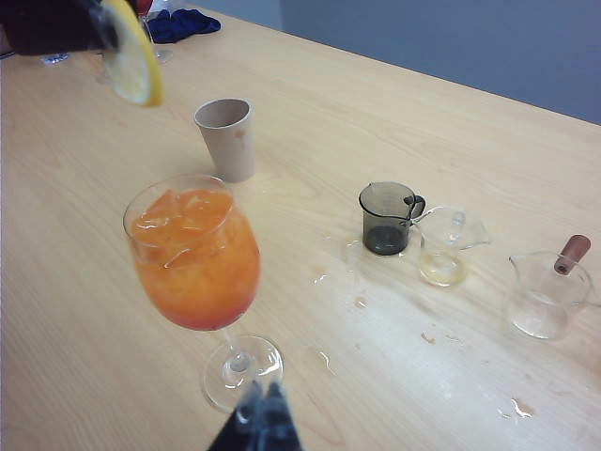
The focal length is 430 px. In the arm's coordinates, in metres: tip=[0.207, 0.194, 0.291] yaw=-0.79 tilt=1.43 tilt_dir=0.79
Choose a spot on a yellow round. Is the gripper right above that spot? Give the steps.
Yellow round: at (131, 59)
Going straight down, the gripper lands: below the picture
Offset right in the picture ≈ -0.077 m
Offset up in the picture ≈ 0.159 m
Picture right, in the arm's axes = (cos(yaw), sin(yaw)) = (cos(-0.79), sin(-0.79)) = (0.704, -0.710)
Picture up, in the arm's axes = (-sin(yaw), cos(yaw)) = (0.710, 0.704)
Move = offset right × picture right + offset up × picture up = -0.077 × (0.704, -0.710) + 0.159 × (0.710, 0.704) = (0.059, 0.167) m
Goal = tip + move = (0.207, 0.194) + (0.059, 0.167) = (0.266, 0.361) m
Length of the move = √(0.059² + 0.167²) = 0.177 m
Lined up (within 0.02 m)? 0.177 ≥ 0.02, so no
